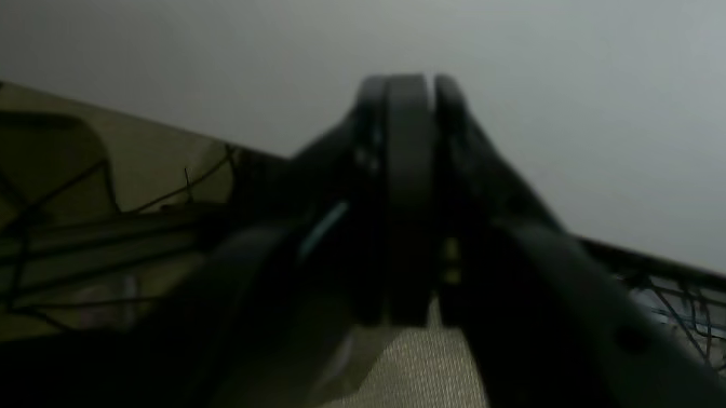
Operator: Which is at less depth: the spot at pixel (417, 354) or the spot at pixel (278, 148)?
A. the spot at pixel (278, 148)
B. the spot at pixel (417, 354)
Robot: A
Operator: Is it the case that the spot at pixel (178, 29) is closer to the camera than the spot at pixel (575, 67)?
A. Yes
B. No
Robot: B
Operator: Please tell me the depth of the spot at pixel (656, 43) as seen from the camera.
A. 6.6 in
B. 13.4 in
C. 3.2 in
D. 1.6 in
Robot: A
